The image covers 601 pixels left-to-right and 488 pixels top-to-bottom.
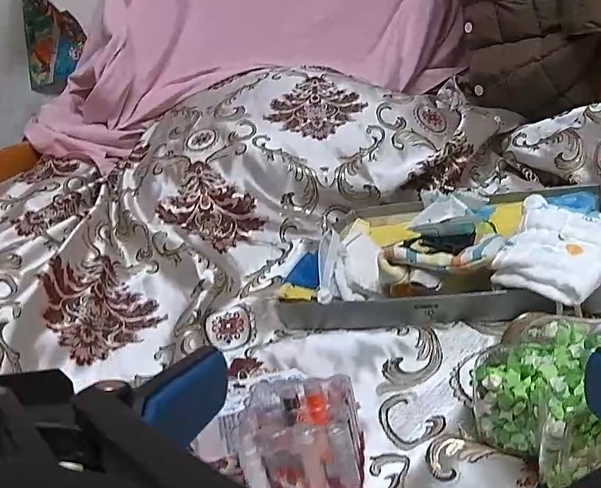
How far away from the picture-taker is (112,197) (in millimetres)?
911

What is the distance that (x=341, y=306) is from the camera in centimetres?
55.2

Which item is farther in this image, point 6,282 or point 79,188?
point 79,188

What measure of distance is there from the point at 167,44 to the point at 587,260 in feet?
3.415

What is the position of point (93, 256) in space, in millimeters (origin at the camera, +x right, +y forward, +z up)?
(-265, 666, -17)

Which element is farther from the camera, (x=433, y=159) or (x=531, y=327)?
(x=433, y=159)

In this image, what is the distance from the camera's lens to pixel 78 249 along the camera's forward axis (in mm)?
641

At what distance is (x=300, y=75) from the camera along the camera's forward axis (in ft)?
3.359

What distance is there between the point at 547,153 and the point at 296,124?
0.412 metres

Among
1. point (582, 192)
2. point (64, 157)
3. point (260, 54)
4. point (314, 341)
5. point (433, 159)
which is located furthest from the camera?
point (260, 54)

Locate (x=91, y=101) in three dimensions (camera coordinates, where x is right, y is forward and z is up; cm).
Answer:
(-43.6, 104.0, 28.1)

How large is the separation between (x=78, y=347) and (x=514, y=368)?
408 mm

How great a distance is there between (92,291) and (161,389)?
52.9 cm

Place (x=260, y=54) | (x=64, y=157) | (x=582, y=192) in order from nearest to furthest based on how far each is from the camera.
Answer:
(x=582, y=192) < (x=64, y=157) < (x=260, y=54)

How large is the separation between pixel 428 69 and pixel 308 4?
33.5 centimetres

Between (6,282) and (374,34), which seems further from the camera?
(374,34)

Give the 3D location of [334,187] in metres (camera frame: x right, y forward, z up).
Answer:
(0.050, 0.808, 0.084)

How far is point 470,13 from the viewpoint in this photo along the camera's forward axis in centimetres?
100.8

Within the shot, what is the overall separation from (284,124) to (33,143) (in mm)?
559

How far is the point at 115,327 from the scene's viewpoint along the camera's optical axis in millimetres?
578

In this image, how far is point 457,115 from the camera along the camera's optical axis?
95.0 cm

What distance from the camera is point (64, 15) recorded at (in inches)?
48.48

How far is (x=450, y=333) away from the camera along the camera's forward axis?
0.478 meters
